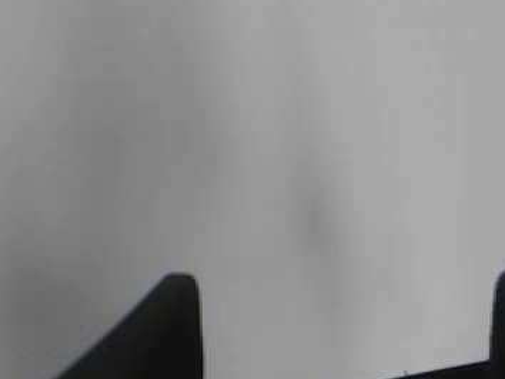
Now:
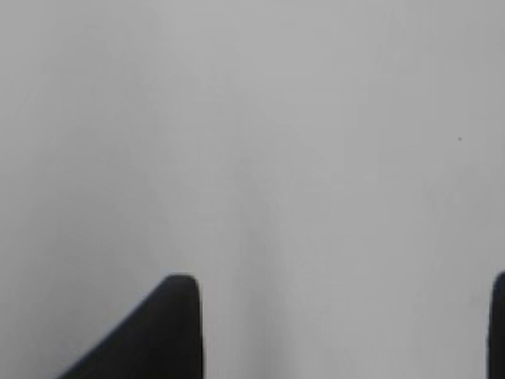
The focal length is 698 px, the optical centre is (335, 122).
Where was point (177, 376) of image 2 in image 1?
on the gripper
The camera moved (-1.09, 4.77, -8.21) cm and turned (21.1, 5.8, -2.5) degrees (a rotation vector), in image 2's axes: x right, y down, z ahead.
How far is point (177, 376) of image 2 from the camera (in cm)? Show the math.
Match in image 1: it moves with the camera, so can't triangulate
Depth by eye ≈ 10.6 cm
